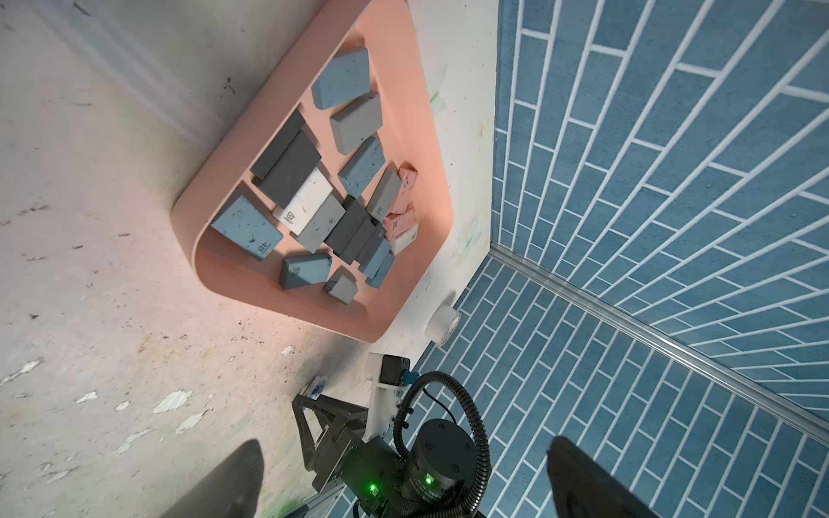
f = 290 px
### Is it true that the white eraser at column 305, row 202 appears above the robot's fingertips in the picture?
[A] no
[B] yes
B

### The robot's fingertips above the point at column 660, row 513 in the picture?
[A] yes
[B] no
A

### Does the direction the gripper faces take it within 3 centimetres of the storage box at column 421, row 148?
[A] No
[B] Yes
A

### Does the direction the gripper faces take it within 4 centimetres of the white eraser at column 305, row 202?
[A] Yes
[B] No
B

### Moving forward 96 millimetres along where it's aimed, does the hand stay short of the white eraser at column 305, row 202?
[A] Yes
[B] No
A

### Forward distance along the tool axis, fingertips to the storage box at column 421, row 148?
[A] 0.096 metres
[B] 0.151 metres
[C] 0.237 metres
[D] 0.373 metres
C

